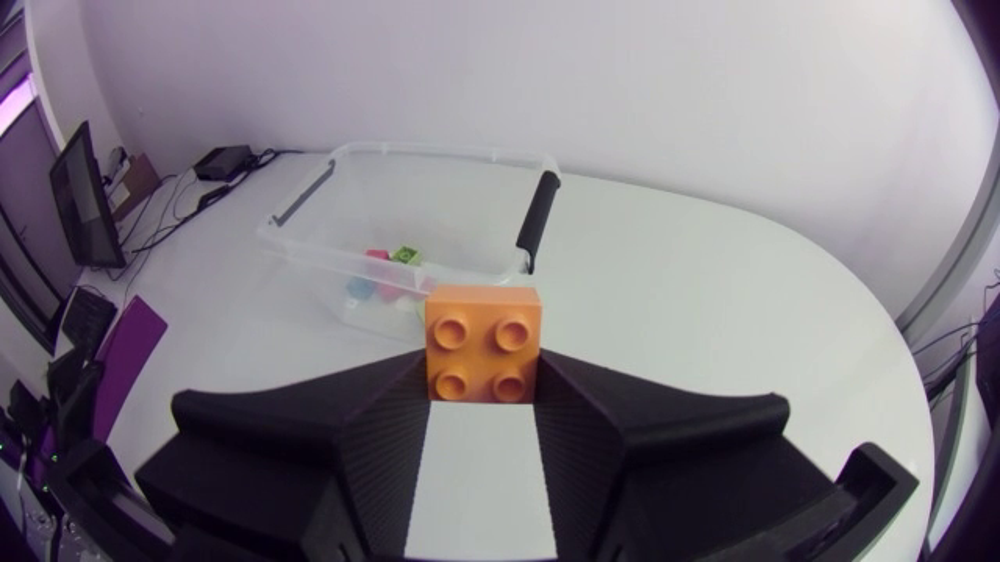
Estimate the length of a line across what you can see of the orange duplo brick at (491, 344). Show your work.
Physical size ~ 3.1 cm
Edges: (426, 343), (540, 346)
Size in the image = sqrt((540 - 426)**2 + (346 - 343)**2) = 114 px
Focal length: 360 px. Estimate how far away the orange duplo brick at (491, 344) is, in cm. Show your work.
Distance from the camera = focal length * physical size / size in the image = 360 * 3.1 / 114 = 9.8 cm
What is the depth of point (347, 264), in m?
0.280
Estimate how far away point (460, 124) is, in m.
0.635
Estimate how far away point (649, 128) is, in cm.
51.6
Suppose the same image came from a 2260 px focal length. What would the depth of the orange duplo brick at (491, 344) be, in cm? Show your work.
Distance from the camera = focal length * physical size / size in the image = 2260 * 3.1 / 114 = 61.5 cm
